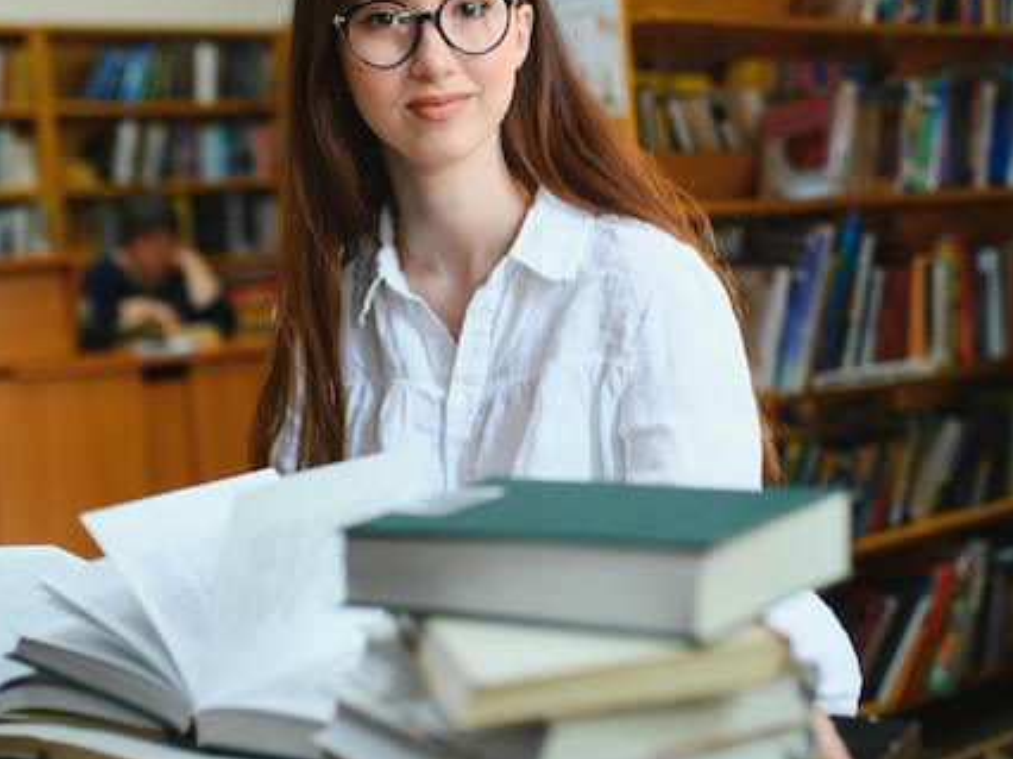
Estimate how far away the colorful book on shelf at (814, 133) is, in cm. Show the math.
Edge pixels: (808, 93), (808, 200)
Actual size ≈ 23.2 cm
Size in the image = 200 − 93 = 107 px
Focal length ≈ 1390 px
Distance = focal length × actual size ÷ size in the image = 1390 × 23.2 ÷ 107 = 301.4 cm
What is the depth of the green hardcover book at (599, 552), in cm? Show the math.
Edge pixels: (344, 555), (850, 567)
Actual size ≈ 22.1 cm
Size in the image = √((850 − 344)² + (567 − 555)²) = 506 px
Distance = focal length × actual size ÷ size in the image = 1390 × 22.1 ÷ 506 = 60.7 cm
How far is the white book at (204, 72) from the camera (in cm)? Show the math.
Edge pixels: (206, 40), (206, 103)
Actual size ≈ 27.5 cm
Size in the image = 103 − 40 = 63 px
Distance = focal length × actual size ÷ size in the image = 1390 × 27.5 ÷ 63 = 606.7 cm
